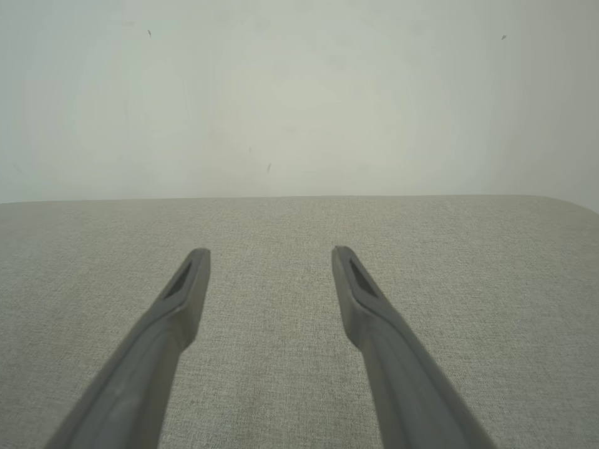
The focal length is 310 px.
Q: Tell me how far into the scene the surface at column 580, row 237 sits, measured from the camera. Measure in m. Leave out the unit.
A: 0.336
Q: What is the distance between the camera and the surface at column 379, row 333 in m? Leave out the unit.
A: 0.074
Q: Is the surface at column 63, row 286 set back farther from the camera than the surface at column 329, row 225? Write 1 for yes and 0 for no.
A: 0
